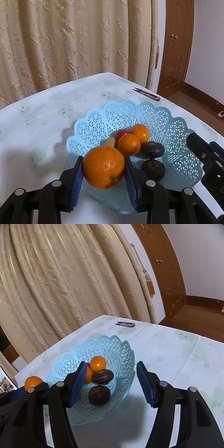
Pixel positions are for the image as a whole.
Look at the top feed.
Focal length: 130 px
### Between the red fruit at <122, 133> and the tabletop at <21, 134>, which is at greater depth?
the tabletop

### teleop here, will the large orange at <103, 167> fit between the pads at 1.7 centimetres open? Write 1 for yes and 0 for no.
0

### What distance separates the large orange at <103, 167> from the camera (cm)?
9.7 centimetres

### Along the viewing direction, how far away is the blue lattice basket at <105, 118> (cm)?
25.9 centimetres

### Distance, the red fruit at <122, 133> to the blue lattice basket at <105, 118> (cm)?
4.9 centimetres

